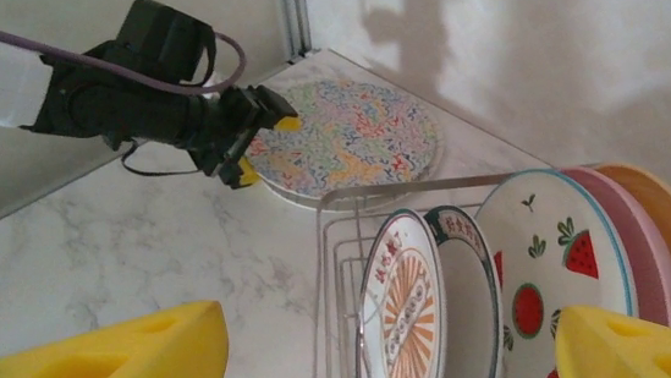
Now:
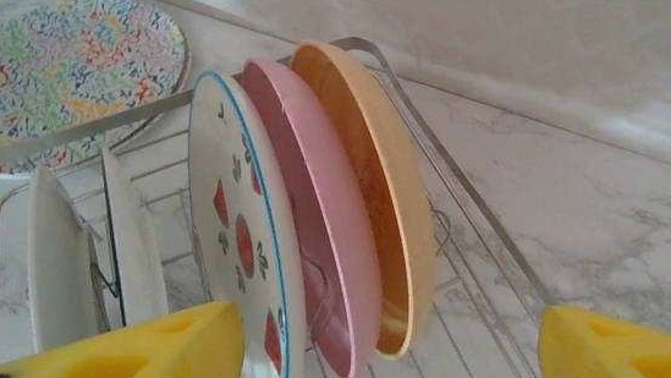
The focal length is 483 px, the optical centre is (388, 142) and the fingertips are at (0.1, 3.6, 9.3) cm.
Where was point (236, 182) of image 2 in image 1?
[531, 258]
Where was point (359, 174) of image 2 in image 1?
out of view
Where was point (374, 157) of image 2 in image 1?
out of view
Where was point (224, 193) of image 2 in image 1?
[502, 265]
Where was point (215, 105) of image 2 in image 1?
[524, 194]
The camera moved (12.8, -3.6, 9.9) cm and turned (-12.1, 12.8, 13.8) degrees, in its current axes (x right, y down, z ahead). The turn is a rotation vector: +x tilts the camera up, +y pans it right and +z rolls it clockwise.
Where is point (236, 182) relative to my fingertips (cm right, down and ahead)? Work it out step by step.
In image 1: (531, 258)
Lens distortion: small
Corrected for the turn = (531, 258) rotated by (12.1, -12.8, -13.8) degrees = (428, 129)
Shift in x = 428 - 236 = 192 px
Pixels from centre = 428 - 388 = 40 px
Depth = (focal length * move right - pixels from centre * move ahead) / shift = (483 * 12.8 - 40 * 9.9) / 192 = (6182.4 - 396) / 192 = 5786.4 / 192 = 30.1 cm
Right of the camera = (x - centre x) * depth / focal length = (236 - 388) * 30.1 / 483 = -9.5 cm
Down from the camera = (y - centre y) * depth / focal length = (182 - 142) * 30.1 / 483 = 2.5 cm
Offset = (right, down, depth) - fingertips = (-9.5, 2.5, 30.1) - (0.1, 3.6, 9.3) = (-9.6, -1.1, 20.8) cm
If I closed now, would that point be between the fingertips? no
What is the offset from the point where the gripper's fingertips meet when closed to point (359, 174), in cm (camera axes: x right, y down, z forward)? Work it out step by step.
In image 1: out of view, so can't triangulate
Depth: about 22.4 cm
Right of the camera = (x - centre x) * depth / focal length = (359 - 388) * 22.4 / 483 = -1.3 cm
Down from the camera = (y - centre y) * depth / focal length = (174 - 142) * 22.4 / 483 = 1.5 cm
Offset = (right, down, depth) - fingertips = (-1.3, 1.5, 22.4) - (0.1, 3.6, 9.3) = (-1.4, -2.1, 13.1) cm
If I closed now, would that point be between the fingertips? no
